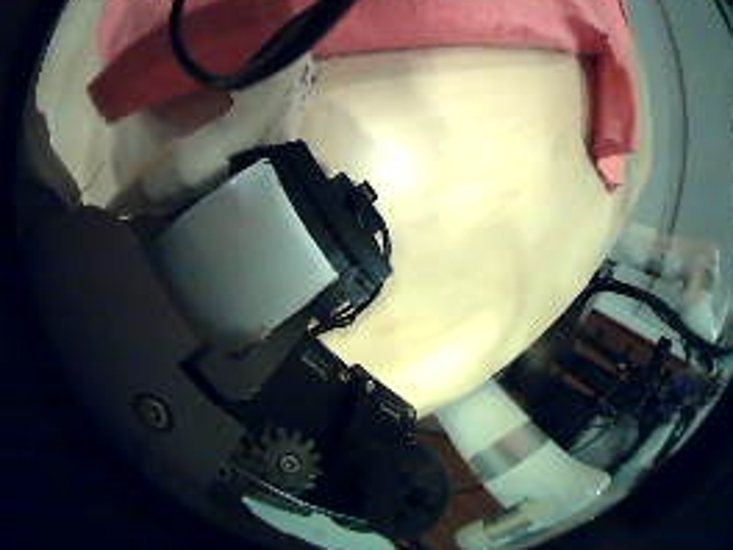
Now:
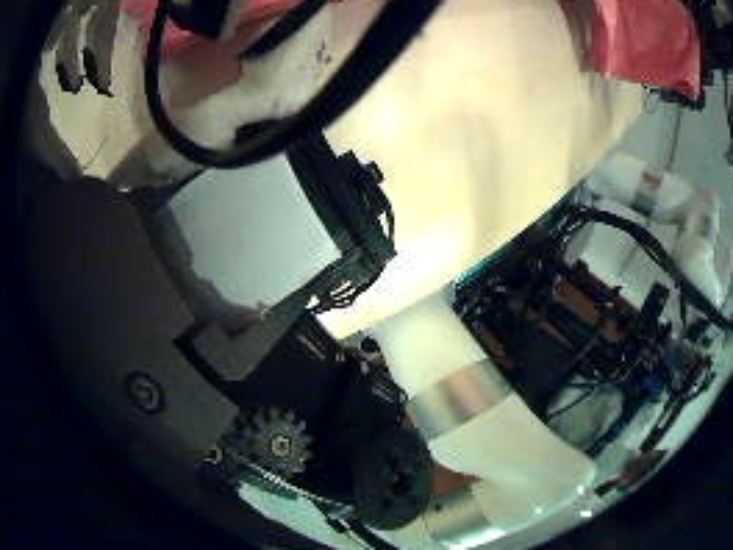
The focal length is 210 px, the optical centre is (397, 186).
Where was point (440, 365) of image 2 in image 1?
[495, 430]
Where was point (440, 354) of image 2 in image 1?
[494, 422]
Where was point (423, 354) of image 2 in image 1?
[481, 424]
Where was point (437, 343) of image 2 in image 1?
[492, 415]
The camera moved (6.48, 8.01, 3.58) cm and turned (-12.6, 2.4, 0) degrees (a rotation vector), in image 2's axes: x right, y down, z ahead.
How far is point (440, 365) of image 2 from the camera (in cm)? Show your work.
Same point in image 1: (495, 430)
Lens distortion: too large to triangulate
Depth ≈ 14.5 cm
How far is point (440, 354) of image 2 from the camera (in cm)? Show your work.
Same point in image 1: (494, 422)
Lens distortion: too large to triangulate
Depth ≈ 15.4 cm
